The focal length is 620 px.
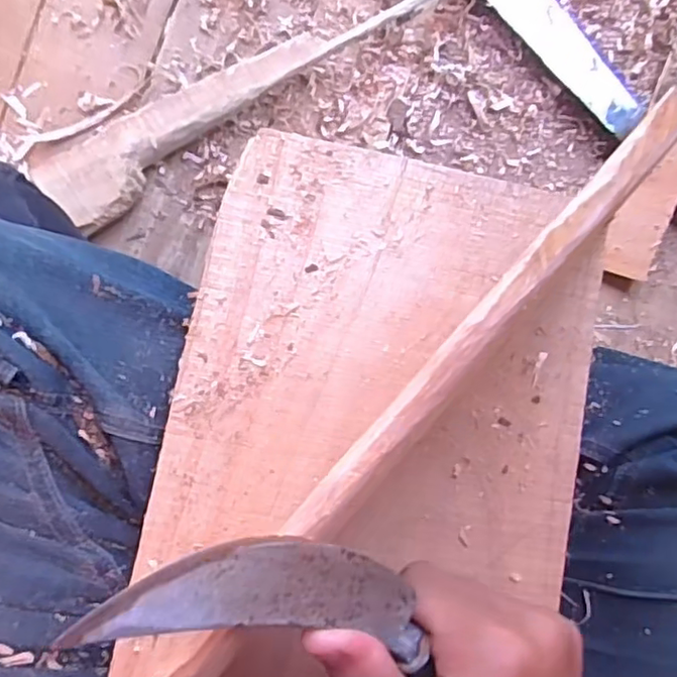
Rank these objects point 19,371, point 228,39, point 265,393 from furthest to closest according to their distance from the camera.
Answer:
point 228,39 → point 265,393 → point 19,371

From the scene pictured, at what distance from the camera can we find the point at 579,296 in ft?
1.054

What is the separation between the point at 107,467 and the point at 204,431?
0.159 feet

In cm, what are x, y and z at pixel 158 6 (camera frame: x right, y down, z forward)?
(-12.8, -24.1, 48.9)

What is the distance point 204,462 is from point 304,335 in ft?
0.252

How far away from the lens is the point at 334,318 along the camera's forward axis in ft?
1.031

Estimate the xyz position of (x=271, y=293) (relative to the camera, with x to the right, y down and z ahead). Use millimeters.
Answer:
(-32, -22, 315)

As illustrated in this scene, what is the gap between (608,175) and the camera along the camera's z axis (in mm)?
196

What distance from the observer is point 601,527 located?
30.6 cm

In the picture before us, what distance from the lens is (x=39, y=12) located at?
0.491 metres

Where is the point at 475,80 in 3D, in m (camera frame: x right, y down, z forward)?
(0.108, -0.200, 0.489)

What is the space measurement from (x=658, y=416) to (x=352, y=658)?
0.738 feet

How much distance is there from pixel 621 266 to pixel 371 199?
25.4 centimetres

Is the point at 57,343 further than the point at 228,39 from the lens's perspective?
No

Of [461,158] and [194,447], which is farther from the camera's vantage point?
[461,158]

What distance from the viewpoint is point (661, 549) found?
0.295 metres

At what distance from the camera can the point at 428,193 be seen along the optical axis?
327mm

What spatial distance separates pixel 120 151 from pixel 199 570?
1.287 ft

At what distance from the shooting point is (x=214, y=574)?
15.2cm

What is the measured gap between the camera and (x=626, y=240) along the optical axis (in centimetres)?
46.8

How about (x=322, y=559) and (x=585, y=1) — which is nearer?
(x=322, y=559)

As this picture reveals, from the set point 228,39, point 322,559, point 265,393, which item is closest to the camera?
point 322,559

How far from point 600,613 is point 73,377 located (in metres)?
0.280
